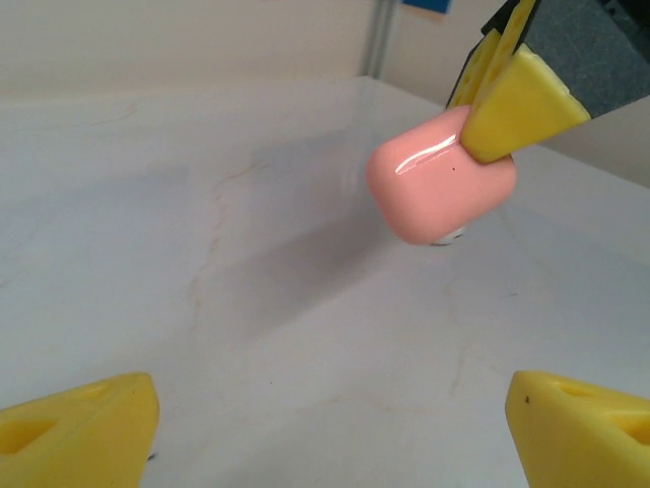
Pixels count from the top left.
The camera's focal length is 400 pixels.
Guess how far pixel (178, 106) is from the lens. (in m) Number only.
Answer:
0.484
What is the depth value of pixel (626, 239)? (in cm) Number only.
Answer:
38.5
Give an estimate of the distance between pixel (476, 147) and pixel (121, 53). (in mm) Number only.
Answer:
495
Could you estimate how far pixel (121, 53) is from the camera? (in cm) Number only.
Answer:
48.6
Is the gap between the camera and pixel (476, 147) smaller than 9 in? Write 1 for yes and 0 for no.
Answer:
1
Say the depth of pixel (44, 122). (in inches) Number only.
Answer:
15.6
